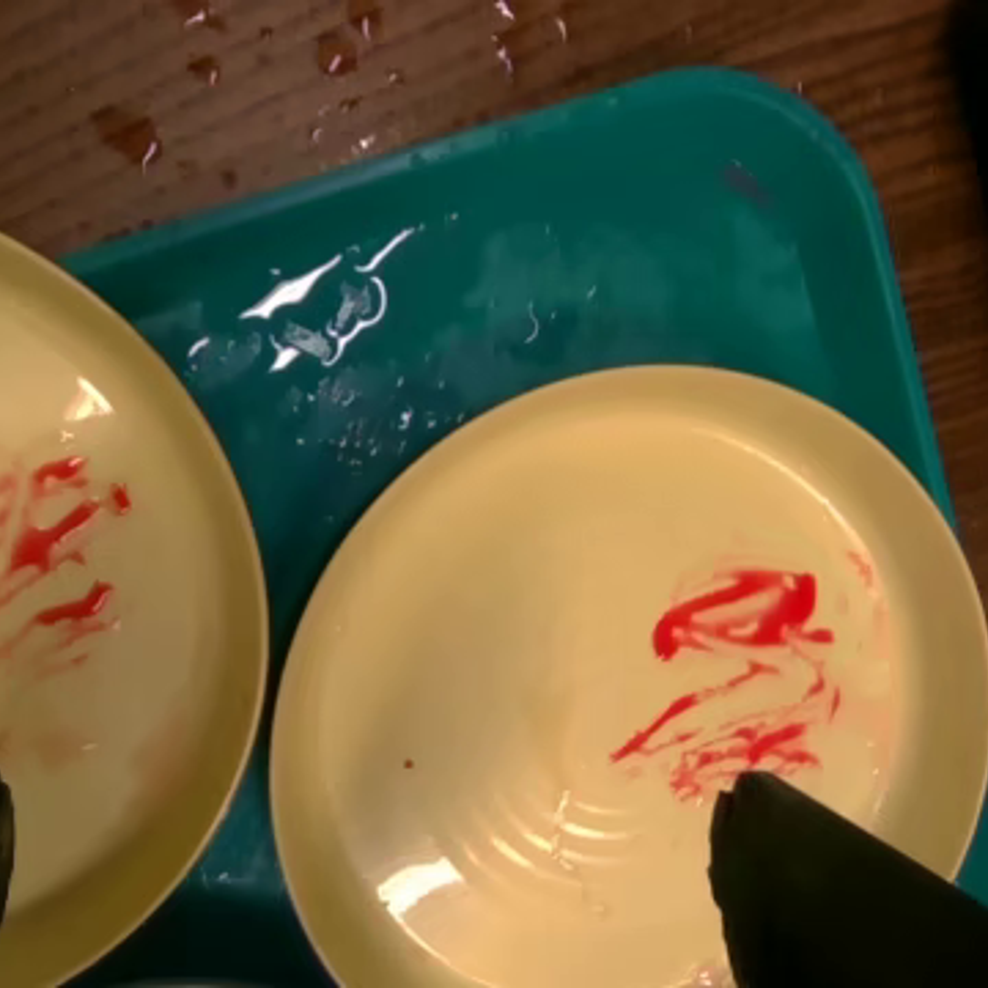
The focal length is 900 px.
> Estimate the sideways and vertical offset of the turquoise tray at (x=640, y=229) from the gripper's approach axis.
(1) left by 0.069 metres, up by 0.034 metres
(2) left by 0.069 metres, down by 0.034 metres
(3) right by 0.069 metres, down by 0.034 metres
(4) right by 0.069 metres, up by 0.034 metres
4
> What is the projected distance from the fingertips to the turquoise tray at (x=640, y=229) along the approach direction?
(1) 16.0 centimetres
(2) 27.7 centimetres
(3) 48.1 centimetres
1
